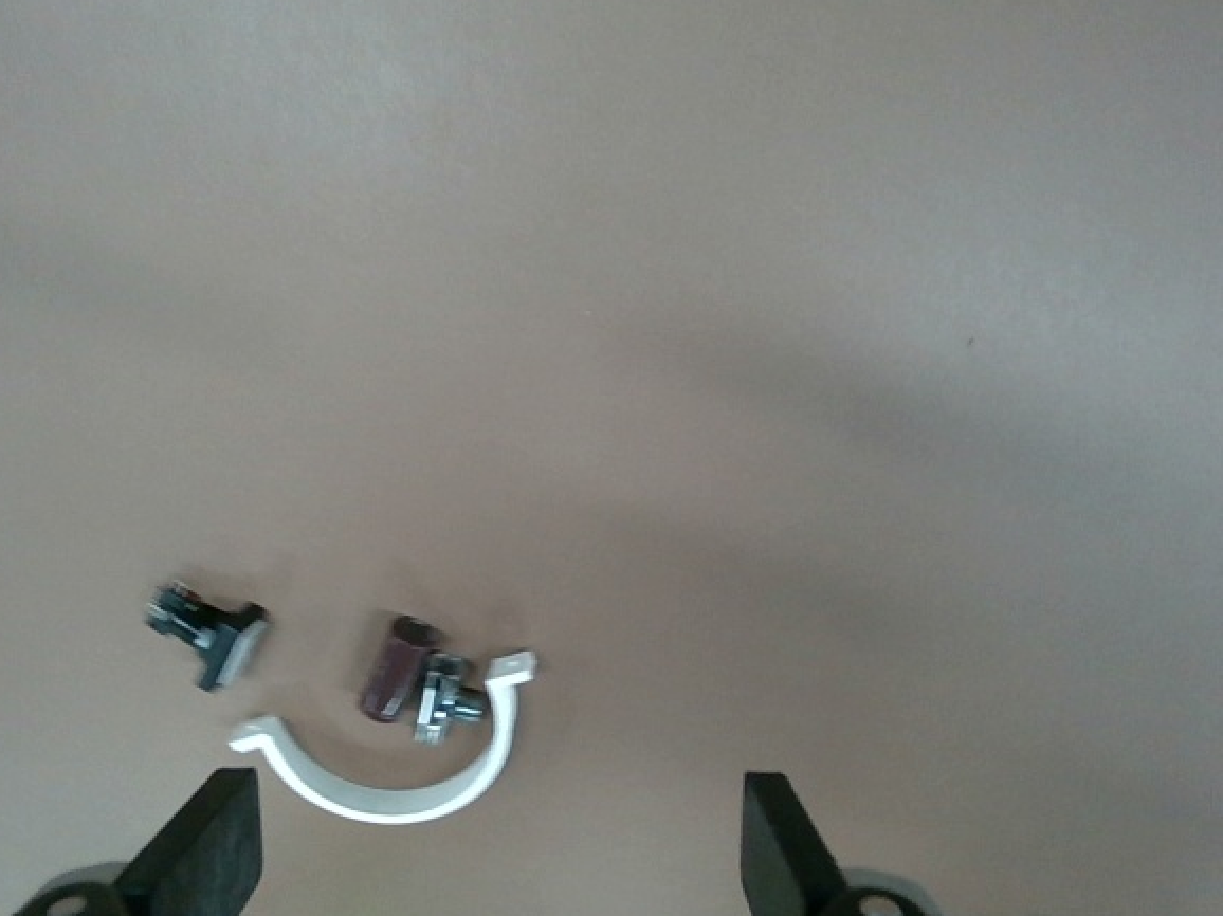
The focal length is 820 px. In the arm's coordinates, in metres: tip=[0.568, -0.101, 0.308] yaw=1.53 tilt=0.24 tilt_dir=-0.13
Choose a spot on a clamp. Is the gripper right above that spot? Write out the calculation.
Clamp: at (398, 804)
Going straight down, the gripper lands at: (544, 439)
Error right in the picture ≈ -0.101 m
Error up in the picture ≈ -0.244 m
Picture right, in the arm's axes = (cos(yaw), sin(yaw)) = (cos(1.53), sin(1.53)) = (0.041, 0.999)
Picture up, in the arm's axes = (-sin(yaw), cos(yaw)) = (-0.999, 0.041)
Move = error right * picture right + error up * picture up = -0.101 * (0.041, 0.999) + (-0.244) * (-0.999, 0.041) = (0.240, -0.111) m
New position = tip + move = (0.568, -0.101) + (0.240, -0.111) = (0.808, -0.212) m
Distance to move = sqrt(0.240^2 + (-0.111)^2) = 0.264 m
Lined up (within 0.02 m)? 0.264 >= 0.02, so no
